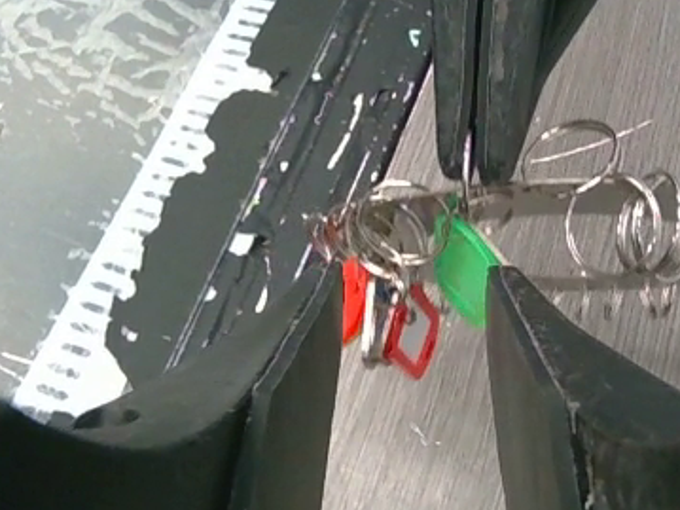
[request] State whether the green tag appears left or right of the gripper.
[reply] I'm going with right.
